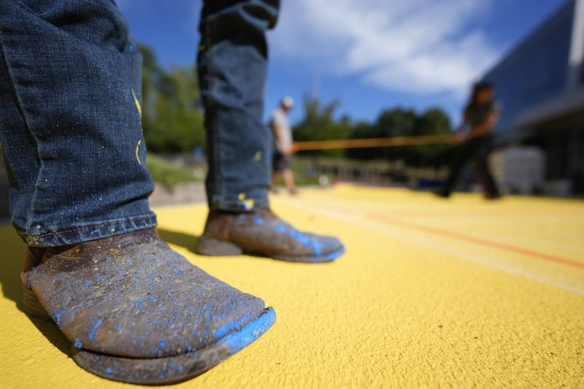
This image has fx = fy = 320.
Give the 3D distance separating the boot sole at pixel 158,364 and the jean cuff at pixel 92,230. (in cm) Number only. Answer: 21.2
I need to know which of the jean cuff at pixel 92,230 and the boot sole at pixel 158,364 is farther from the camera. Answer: jean cuff
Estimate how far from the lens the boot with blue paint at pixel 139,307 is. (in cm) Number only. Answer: 40.4
